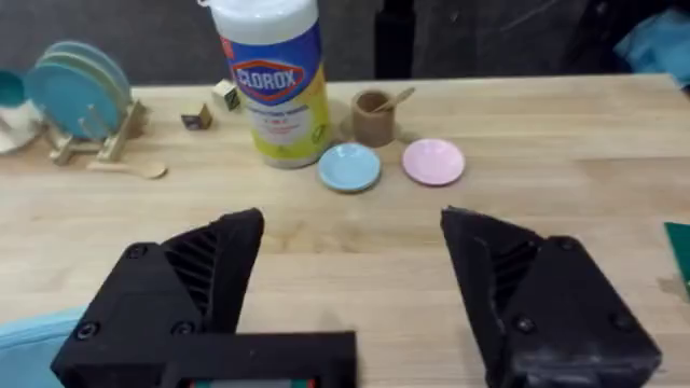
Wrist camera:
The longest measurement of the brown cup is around 7.7 centimetres.
